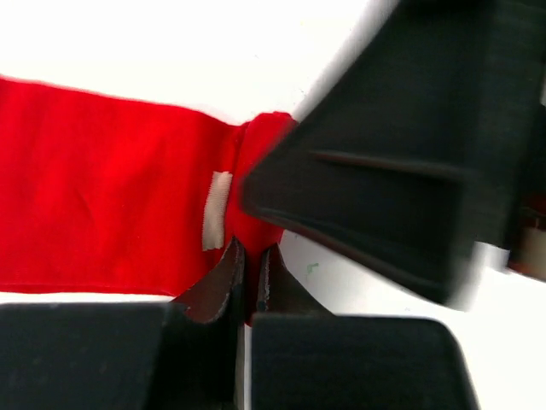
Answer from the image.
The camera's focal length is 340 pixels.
The red fabric sock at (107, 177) lies ahead of the gripper tips, along the gripper axis, by 1.6 cm.
The side-to-side move that centers the gripper on the red fabric sock is 6.3 cm left.
